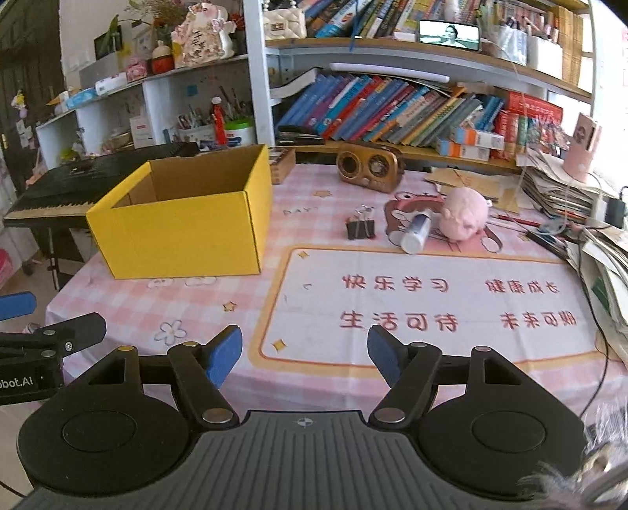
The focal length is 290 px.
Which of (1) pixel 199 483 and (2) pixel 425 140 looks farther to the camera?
(2) pixel 425 140

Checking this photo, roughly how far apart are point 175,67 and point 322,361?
875 millimetres

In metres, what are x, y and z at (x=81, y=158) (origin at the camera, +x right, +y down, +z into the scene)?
(-0.977, -0.450, 0.955)

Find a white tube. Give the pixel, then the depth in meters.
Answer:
(415,232), 0.390 meters

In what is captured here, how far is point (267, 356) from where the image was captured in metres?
0.281

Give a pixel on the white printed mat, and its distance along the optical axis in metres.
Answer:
(431, 306), 0.319 metres

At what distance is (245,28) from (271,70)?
169mm

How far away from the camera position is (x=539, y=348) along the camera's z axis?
24.7cm

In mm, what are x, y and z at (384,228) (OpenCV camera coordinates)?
(130, -52, 460)

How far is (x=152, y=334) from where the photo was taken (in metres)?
0.304

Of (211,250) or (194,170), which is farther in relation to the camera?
(194,170)

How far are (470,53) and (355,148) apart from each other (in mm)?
398

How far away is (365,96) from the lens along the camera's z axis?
67.4cm

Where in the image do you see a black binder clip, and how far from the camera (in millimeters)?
(359,230), 434 millimeters

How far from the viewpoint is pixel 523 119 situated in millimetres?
621

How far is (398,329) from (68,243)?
194.5 centimetres

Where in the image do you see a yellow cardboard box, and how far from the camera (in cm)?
(184,232), 33.7 cm

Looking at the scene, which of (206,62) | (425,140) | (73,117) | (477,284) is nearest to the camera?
(477,284)

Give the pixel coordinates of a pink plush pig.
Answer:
(464, 214)

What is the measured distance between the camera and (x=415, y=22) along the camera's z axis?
512 millimetres

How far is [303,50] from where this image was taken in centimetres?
65.5

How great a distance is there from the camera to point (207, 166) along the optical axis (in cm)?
49.5

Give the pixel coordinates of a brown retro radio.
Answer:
(371, 167)
